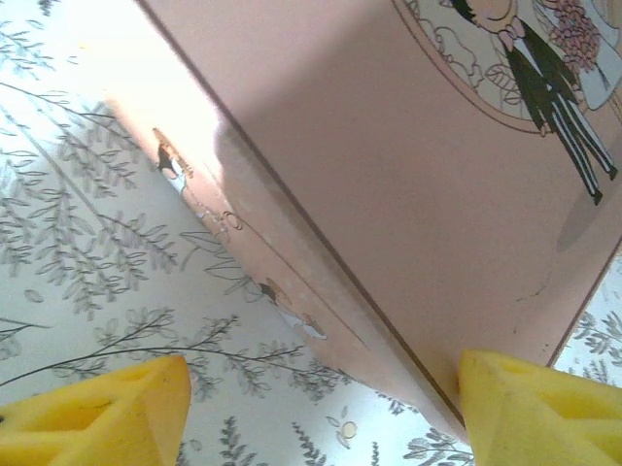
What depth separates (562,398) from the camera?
0.071 meters

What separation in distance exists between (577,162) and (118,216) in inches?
6.51

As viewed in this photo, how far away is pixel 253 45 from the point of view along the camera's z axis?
0.273 ft

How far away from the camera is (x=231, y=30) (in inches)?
3.21

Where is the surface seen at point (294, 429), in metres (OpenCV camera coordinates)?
(-0.008, 0.084, 0.162)

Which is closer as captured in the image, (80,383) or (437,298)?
(80,383)

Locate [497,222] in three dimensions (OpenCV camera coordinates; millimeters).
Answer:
(53, -3, 109)

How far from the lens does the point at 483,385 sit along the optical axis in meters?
0.079

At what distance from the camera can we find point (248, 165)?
83 mm

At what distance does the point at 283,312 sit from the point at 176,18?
11.3 centimetres

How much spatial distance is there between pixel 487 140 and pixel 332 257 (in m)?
0.062

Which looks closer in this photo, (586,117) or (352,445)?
(586,117)

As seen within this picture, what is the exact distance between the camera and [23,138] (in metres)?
0.133

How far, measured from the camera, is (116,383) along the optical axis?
7.6cm

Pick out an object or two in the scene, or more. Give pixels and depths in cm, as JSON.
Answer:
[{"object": "pink box", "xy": [389, 175], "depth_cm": 9.5}]

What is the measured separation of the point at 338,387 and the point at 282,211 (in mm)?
117

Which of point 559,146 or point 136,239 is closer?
point 559,146

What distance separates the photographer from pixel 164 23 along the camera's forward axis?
0.076 m
